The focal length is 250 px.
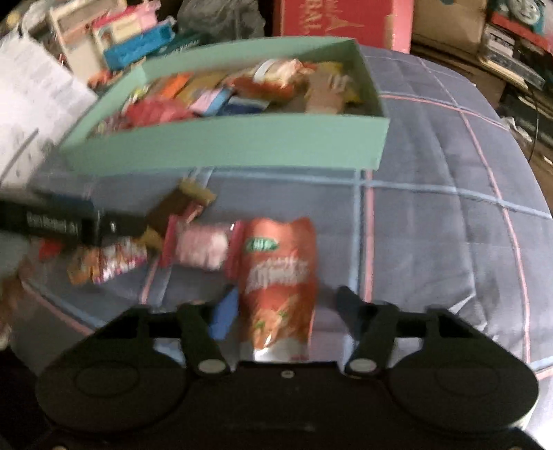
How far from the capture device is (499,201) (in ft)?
0.654

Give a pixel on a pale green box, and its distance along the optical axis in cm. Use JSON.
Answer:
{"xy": [241, 142], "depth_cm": 21.5}

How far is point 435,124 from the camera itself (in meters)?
0.264

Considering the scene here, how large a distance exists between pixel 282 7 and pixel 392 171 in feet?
1.846

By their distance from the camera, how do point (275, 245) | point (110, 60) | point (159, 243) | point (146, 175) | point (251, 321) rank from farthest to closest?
point (110, 60) → point (146, 175) → point (159, 243) → point (275, 245) → point (251, 321)

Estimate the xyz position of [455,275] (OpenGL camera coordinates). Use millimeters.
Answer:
(130, -37, -165)

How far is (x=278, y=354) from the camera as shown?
0.123 metres

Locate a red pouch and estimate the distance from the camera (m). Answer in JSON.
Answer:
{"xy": [280, 277], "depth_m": 0.149}

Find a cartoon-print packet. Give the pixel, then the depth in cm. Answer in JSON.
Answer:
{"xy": [117, 260], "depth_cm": 18.6}

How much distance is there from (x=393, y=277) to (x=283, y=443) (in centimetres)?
15.8

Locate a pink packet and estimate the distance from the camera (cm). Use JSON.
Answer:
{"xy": [202, 248], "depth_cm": 18.4}

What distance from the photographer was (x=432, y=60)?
486mm

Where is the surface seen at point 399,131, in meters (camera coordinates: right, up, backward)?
(0.128, 0.109, -0.258)

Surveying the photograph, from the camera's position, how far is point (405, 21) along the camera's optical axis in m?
0.405

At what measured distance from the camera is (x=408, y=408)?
38mm

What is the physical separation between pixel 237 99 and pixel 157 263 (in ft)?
0.713

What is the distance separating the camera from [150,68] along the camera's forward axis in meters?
0.357

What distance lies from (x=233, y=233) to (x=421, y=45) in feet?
2.237

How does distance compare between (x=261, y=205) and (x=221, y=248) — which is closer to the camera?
(x=221, y=248)

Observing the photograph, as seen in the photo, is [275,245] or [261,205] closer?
[275,245]

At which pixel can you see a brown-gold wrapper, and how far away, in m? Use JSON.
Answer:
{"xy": [172, 207], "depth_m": 0.216}

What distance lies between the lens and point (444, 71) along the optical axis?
1.266ft
